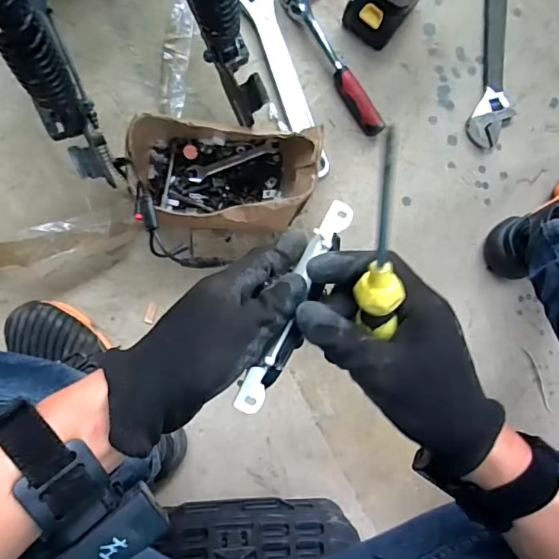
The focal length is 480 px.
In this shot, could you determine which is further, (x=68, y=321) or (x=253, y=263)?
(x=68, y=321)

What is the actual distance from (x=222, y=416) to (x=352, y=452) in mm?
189

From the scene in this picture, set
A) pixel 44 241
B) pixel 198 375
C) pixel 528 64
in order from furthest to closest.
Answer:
pixel 528 64 → pixel 44 241 → pixel 198 375

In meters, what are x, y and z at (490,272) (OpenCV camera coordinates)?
(0.315, -0.011, 0.707)

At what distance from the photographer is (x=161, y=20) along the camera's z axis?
676 millimetres

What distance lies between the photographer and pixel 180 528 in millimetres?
562

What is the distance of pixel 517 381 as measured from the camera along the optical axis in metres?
0.705

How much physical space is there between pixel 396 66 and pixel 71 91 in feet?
1.502

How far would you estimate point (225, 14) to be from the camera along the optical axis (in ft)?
1.657

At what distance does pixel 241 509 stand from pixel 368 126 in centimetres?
55.0

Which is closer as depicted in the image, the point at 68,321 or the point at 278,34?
the point at 68,321

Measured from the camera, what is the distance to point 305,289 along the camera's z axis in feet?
1.014

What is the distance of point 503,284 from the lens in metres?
0.705

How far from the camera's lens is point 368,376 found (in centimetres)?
28.5

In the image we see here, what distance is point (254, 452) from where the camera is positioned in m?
0.648

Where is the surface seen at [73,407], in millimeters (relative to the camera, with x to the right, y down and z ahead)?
(-103, 64, 242)

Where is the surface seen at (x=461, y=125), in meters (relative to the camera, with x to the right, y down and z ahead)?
(0.270, -0.229, 0.710)

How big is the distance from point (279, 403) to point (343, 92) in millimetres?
443

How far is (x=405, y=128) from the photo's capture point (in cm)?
71.0

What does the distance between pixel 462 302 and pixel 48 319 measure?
0.555 metres

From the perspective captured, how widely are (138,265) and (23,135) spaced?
217 mm

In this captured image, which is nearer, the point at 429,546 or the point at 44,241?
the point at 429,546

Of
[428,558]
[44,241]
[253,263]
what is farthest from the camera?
[44,241]
